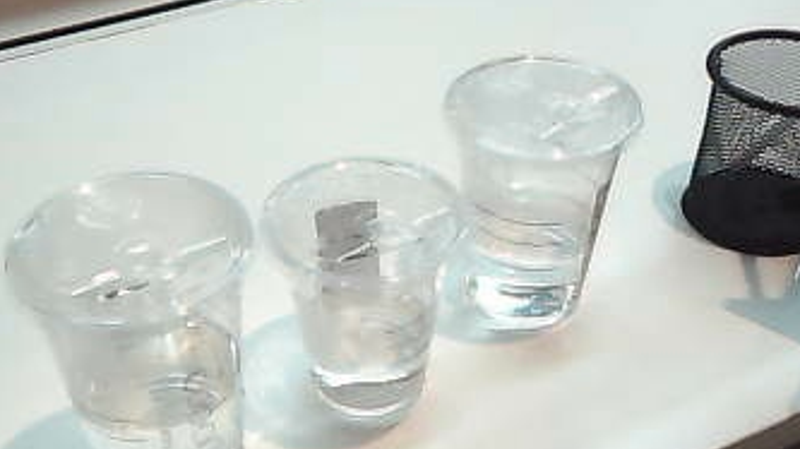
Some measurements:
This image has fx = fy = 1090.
The small cup @ column 361, row 234 is approximately 6.9 centimeters in width.
The overall length of the small cup @ column 361, row 234 works out to 11.8 centimeters.
